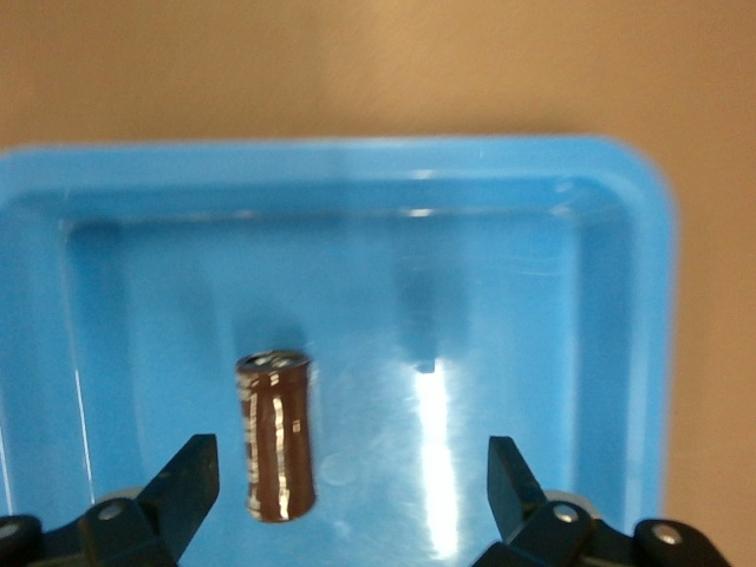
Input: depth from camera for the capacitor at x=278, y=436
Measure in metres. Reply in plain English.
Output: The capacitor at x=278, y=436 is at a depth of 0.17 metres.
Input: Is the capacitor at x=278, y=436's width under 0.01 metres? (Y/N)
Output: N
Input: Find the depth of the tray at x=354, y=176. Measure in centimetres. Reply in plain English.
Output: The camera sees the tray at x=354, y=176 at a depth of 16 centimetres.
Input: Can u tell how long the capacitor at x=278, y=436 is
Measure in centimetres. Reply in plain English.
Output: The object referred to as the capacitor at x=278, y=436 is roughly 7 centimetres long.
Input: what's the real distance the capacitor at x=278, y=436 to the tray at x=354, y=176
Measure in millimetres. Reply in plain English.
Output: The tray at x=354, y=176 lies at a distance from the capacitor at x=278, y=436 of about 99 millimetres.
